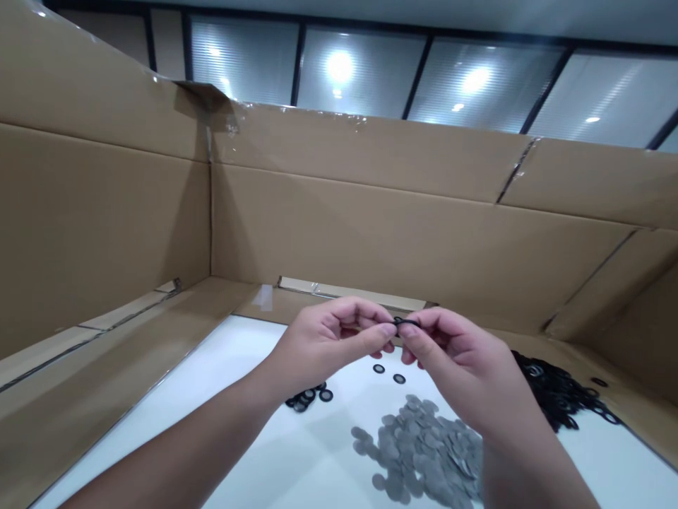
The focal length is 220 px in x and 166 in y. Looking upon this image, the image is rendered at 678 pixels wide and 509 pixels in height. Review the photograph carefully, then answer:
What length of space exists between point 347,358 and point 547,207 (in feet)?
2.131

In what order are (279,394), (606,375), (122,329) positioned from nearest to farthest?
(279,394) → (122,329) → (606,375)

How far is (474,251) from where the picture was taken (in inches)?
24.03

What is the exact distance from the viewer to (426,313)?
187 mm

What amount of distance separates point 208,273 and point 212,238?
0.536 feet

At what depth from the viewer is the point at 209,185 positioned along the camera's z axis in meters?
0.598

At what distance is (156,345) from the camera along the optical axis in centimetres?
41.1

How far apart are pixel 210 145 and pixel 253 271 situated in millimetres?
461

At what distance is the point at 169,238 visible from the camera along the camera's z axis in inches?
21.03

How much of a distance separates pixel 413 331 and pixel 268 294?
1.861ft

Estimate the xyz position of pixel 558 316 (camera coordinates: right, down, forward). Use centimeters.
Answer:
(64.4, 24.6, 67.7)

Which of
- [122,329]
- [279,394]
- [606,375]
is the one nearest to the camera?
[279,394]

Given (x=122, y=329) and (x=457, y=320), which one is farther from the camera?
(x=122, y=329)

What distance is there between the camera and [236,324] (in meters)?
0.515

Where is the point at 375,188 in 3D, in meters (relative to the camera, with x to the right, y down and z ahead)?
(0.089, -0.217, 0.569)

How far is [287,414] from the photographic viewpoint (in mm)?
333

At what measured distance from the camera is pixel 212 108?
0.526 metres

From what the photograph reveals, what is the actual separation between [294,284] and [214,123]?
0.611 m

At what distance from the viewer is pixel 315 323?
177 mm

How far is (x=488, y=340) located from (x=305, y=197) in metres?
0.548

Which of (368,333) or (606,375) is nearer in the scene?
(368,333)

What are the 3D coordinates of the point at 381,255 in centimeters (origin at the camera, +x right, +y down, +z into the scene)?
(12.0, 0.5, 63.6)

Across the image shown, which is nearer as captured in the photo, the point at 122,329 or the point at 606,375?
the point at 122,329
